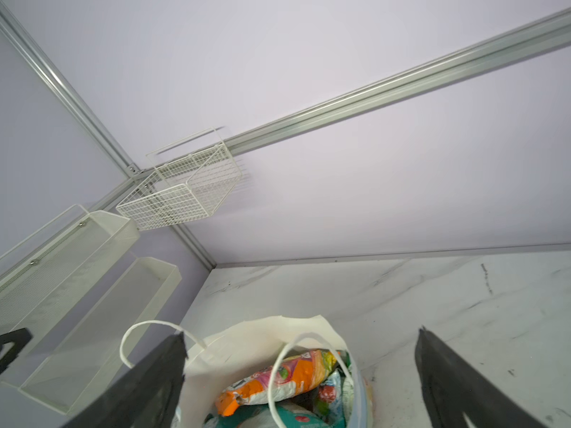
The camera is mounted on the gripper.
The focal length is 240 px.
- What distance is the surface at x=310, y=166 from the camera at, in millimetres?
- 548 millimetres
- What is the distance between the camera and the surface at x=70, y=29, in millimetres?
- 539 millimetres
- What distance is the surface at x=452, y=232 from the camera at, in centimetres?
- 53.3 centimetres
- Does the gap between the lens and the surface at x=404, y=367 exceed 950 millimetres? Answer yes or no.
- no
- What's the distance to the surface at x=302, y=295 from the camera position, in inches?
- 25.9 inches
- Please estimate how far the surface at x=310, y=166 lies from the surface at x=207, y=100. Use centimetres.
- 26.4 centimetres
